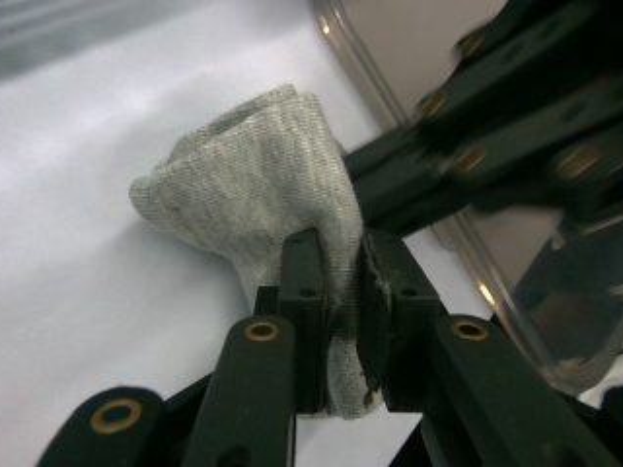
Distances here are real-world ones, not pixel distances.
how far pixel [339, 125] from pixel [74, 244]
Roughly 10.4 cm in a straight line.
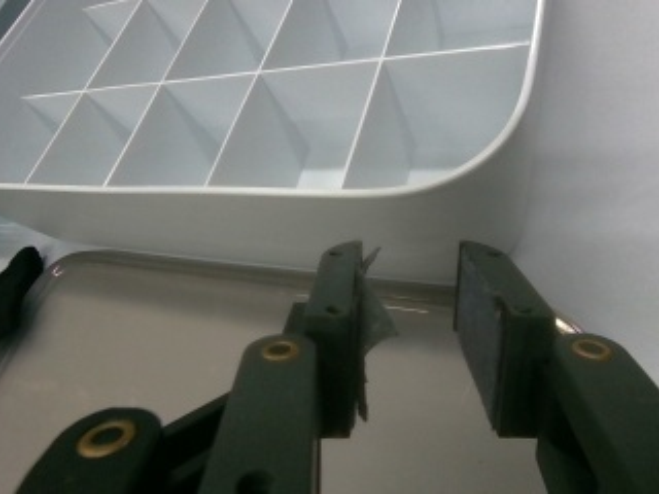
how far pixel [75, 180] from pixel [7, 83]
Roughly 8.2 cm in a straight line.
